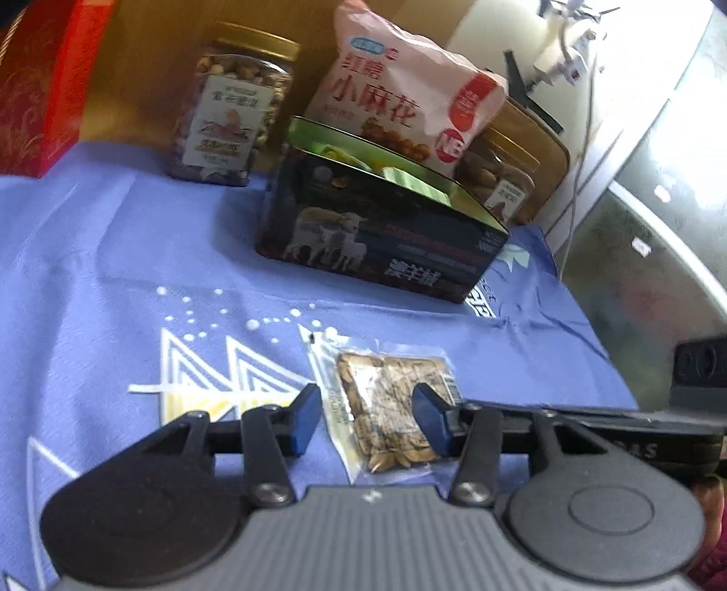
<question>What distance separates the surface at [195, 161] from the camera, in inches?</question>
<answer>About 10.2 in from the camera.</answer>
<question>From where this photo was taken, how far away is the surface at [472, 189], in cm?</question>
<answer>Close to 42.4 cm.</answer>
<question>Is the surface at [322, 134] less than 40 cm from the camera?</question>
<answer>yes</answer>
